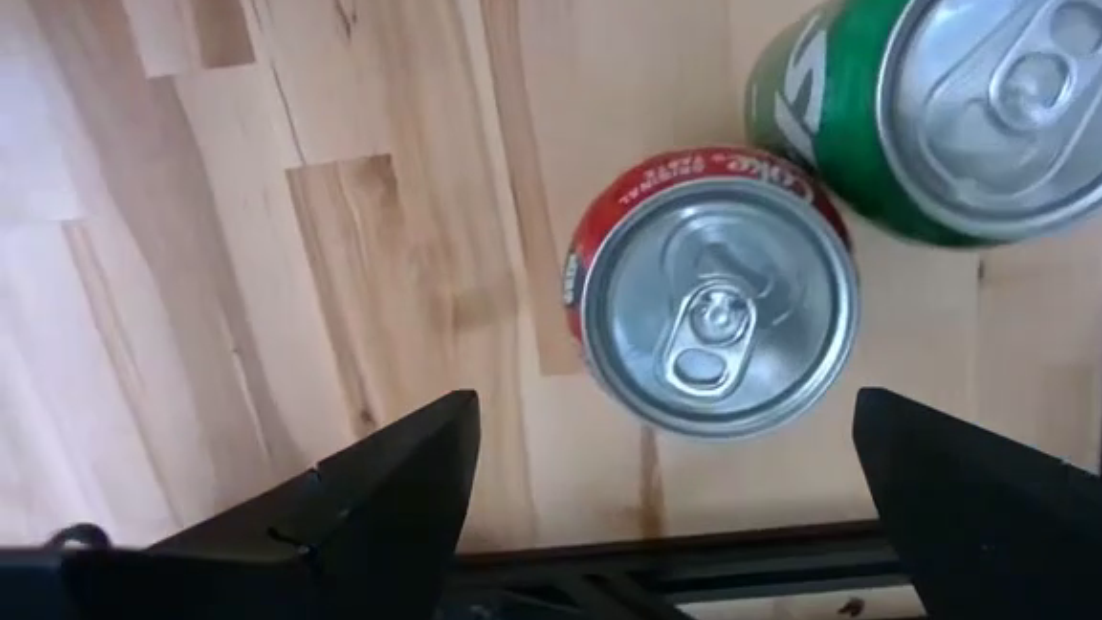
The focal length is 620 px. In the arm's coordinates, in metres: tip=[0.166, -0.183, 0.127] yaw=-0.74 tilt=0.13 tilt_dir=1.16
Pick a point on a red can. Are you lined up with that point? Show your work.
Red can: pixel (718, 307)
Where the gripper would land: (670, 388)
Error right in the image: about 0.009 m
Error up in the image: about 0.017 m
Image right, in the arm's axes = (cos(yaw), sin(yaw)) = (cos(-0.74), sin(-0.74)) = (0.738, -0.674)
Image up, in the arm's axes = (-sin(yaw), cos(yaw)) = (0.674, 0.738)
Move = error right * image right + error up * image up = 0.009 * (0.738, -0.674) + 0.017 * (0.674, 0.738) = (0.018, 0.006) m
Target = tip + move = (0.166, -0.183) + (0.018, 0.006) = (0.184, -0.177) m
Length of the move = sqrt(0.018^2 + 0.006^2) = 0.019 m
Lined up (within 0.02 m)? 0.019 < 0.02, so yes
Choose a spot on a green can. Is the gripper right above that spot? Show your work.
Green can: pixel (995, 85)
Where the gripper would land: (670, 388)
Error right in the image: about 0.056 m
Error up in the image: about 0.058 m
Image right, in the arm's axes = (cos(yaw), sin(yaw)) = (cos(-0.74), sin(-0.74)) = (0.738, -0.674)
Image up, in the arm's axes = (-sin(yaw), cos(yaw)) = (0.674, 0.738)
Move = error right * image right + error up * image up = 0.056 * (0.738, -0.674) + 0.058 * (0.674, 0.738) = (0.080, 0.005) m
Target = tip + move = (0.166, -0.183) + (0.080, 0.005) = (0.246, -0.178) m
Length of the move = sqrt(0.080^2 + 0.005^2) = 0.080 m
Lined up (within 0.02 m)? 0.080 >= 0.02, so no
